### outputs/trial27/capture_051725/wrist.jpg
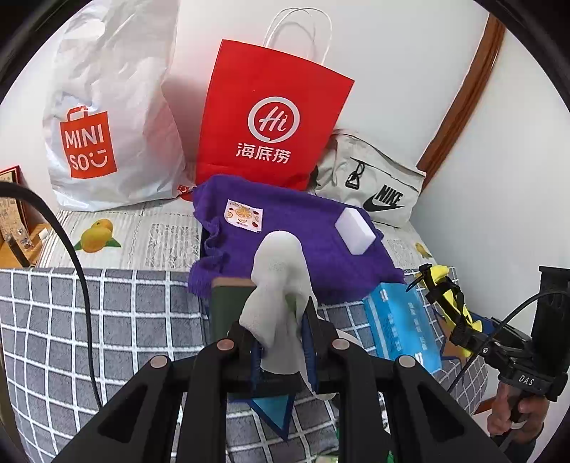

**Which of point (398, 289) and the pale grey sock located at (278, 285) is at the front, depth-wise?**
the pale grey sock located at (278, 285)

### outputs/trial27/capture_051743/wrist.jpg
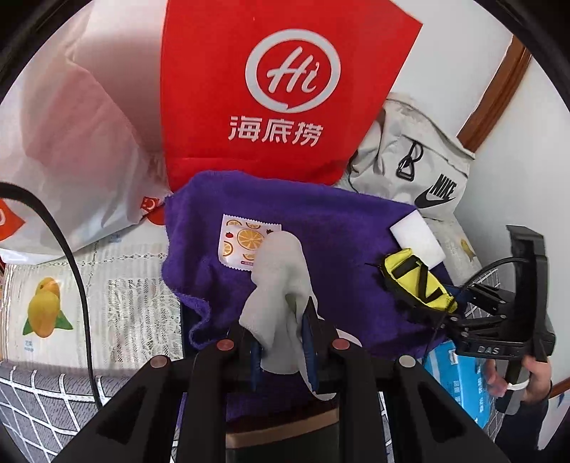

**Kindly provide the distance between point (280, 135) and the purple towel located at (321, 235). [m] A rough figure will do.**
0.12 m

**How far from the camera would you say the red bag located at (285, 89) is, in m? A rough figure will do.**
0.16 m

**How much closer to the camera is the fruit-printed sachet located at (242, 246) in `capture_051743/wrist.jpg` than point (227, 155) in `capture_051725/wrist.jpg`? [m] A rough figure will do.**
0.14 m

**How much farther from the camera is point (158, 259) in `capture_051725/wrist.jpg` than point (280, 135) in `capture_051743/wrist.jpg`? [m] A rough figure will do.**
0.06 m

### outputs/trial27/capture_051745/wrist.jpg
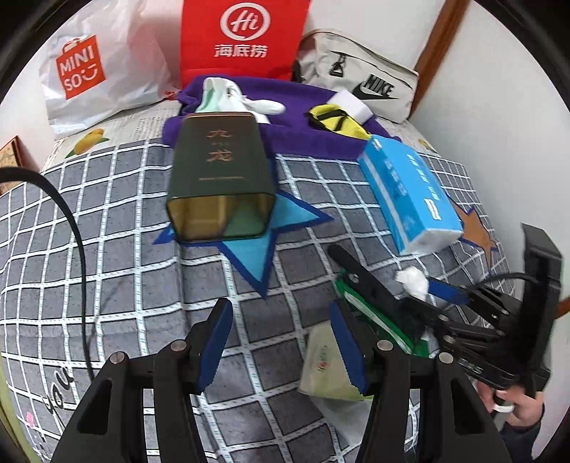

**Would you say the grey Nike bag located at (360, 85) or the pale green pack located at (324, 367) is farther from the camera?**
the grey Nike bag

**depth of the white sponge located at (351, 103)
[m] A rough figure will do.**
0.32 m

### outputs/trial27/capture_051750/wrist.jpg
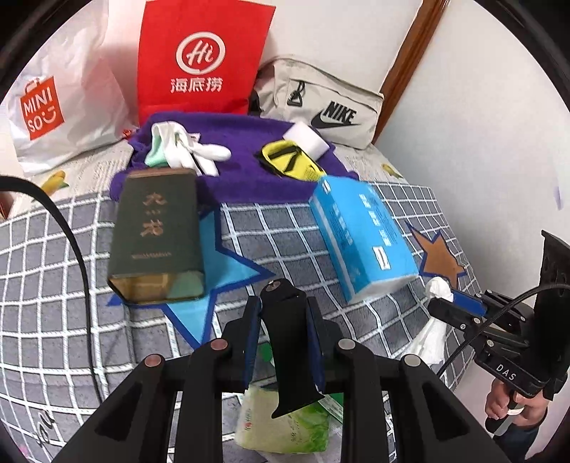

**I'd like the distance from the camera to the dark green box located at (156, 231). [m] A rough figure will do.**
0.15 m

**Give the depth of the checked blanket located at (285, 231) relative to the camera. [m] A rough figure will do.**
0.27 m

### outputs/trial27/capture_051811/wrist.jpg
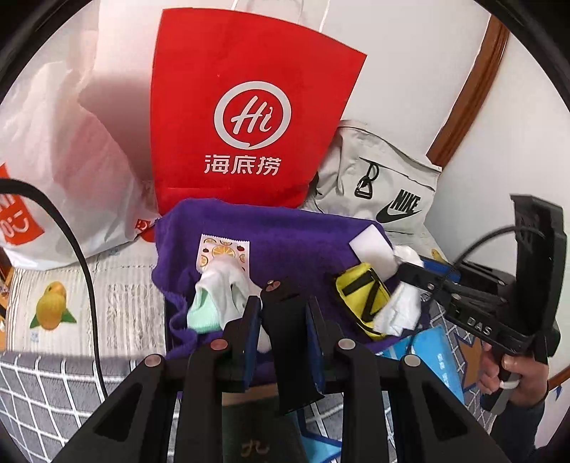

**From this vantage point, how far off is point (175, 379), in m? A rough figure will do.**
0.06 m

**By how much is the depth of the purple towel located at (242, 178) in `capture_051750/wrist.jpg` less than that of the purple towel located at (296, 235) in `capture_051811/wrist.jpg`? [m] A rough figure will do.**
0.08 m

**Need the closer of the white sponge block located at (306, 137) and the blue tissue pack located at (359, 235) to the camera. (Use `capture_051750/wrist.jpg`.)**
the blue tissue pack

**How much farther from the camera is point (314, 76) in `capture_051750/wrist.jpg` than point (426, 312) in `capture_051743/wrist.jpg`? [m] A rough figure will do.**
0.18 m

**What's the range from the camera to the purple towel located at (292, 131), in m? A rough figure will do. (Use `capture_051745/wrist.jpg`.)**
0.23 m

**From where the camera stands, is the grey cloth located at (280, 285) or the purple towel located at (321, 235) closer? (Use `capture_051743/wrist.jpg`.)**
the grey cloth

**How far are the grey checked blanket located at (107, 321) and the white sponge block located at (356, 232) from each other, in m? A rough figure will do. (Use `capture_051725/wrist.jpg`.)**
0.41 m

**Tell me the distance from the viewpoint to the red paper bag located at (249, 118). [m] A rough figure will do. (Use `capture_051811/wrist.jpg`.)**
0.20 m

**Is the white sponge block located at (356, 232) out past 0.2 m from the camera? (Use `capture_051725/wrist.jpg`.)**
yes

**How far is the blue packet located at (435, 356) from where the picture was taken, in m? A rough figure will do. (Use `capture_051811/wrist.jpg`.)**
0.19 m

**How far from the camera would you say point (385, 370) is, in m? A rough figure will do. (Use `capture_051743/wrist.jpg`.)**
0.06 m

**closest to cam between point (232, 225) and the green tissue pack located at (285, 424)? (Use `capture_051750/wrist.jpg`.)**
the green tissue pack located at (285, 424)

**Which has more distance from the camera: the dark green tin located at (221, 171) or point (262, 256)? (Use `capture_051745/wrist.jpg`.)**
point (262, 256)

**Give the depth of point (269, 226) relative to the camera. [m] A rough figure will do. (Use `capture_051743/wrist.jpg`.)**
0.24 m

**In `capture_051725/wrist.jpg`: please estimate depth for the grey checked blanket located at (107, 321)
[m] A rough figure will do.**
0.18 m

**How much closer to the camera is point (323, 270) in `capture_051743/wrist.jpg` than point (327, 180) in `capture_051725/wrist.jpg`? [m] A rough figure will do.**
0.23 m

